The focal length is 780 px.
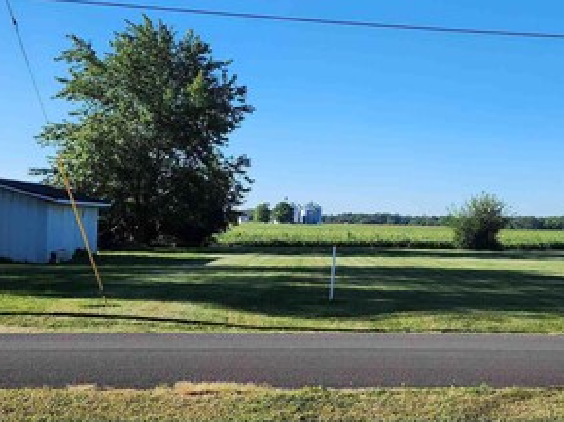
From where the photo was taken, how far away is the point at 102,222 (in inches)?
1927

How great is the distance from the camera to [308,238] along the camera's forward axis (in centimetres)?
7660

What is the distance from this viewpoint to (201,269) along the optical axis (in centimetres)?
2836

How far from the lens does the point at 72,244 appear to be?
122 feet

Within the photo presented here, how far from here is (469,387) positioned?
7828 mm

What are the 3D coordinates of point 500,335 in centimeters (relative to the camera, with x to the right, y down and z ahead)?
(352, 201, 1223)

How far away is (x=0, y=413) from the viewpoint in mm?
6889

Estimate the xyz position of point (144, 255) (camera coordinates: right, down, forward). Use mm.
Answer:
(-6511, 2184, 39042)

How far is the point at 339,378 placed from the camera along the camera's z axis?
838 centimetres

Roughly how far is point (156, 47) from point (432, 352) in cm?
4499

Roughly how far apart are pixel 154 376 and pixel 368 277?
17.7 meters

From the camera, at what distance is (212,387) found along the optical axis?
7713 millimetres

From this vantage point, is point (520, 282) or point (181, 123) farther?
point (181, 123)

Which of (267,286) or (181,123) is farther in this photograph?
(181,123)

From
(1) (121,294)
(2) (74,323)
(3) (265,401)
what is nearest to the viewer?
(3) (265,401)

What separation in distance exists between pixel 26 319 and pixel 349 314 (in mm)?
5636

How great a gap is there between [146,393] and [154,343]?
3.55 meters

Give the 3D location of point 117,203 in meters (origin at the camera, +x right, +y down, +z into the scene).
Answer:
(-9.75, -0.45, 48.94)

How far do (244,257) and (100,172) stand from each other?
12662mm

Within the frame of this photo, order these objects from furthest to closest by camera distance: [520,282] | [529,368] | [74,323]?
[520,282]
[74,323]
[529,368]

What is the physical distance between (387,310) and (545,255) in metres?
41.0

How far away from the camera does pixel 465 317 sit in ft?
47.6

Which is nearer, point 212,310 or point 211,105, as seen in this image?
point 212,310
